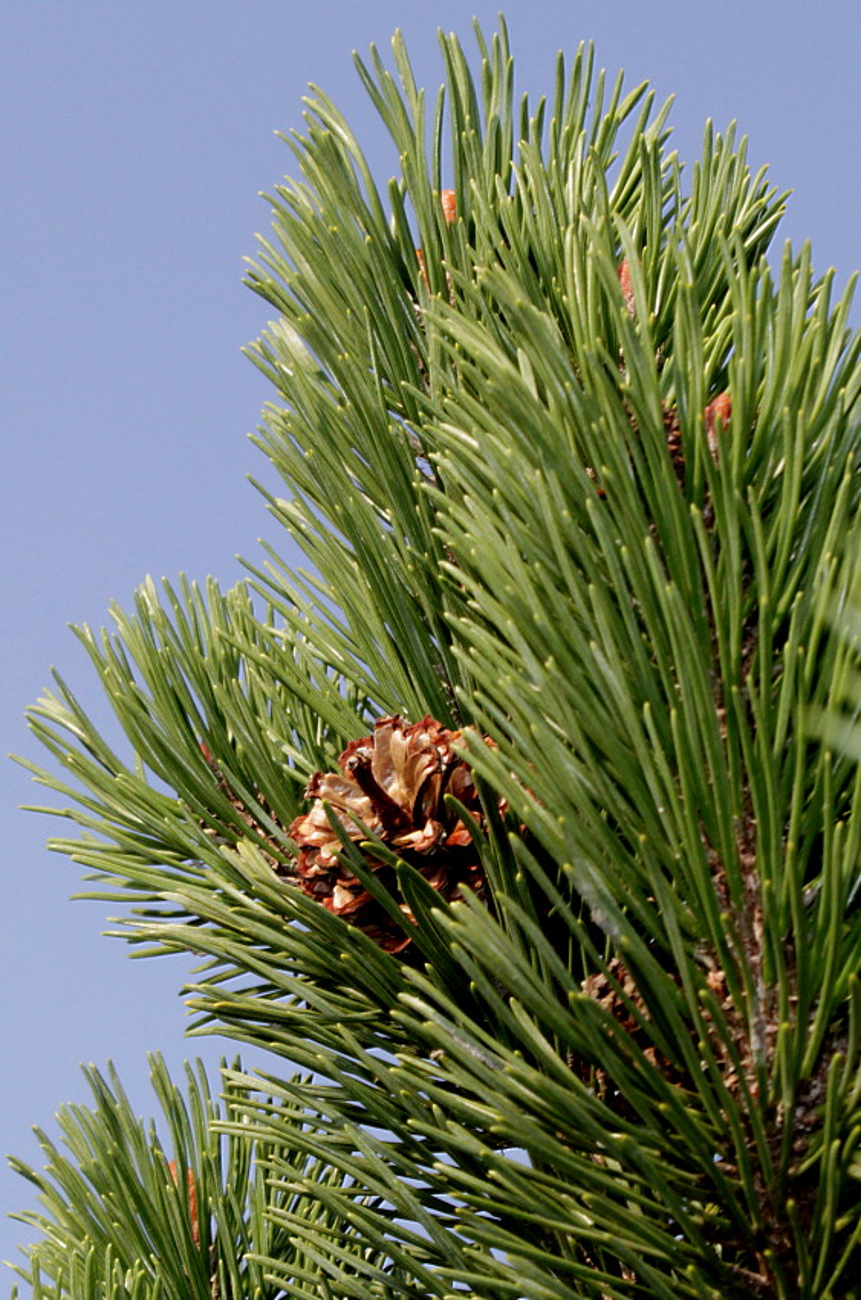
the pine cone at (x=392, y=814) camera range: 44.1 centimeters
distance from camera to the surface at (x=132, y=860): 49.5 centimeters
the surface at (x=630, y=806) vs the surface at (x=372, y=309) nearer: the surface at (x=630, y=806)
